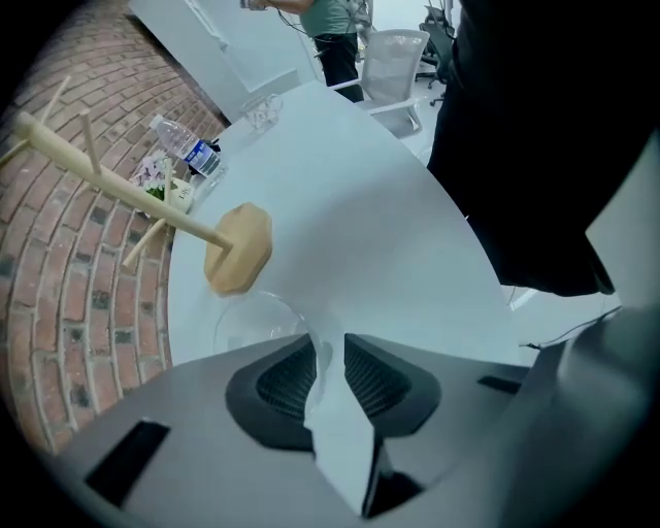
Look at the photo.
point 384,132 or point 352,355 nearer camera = point 352,355
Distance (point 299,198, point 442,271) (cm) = 21
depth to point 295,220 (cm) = 22
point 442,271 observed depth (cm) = 14
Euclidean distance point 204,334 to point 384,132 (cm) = 48
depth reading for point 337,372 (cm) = 15
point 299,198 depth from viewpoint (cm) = 23
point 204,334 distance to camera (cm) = 22
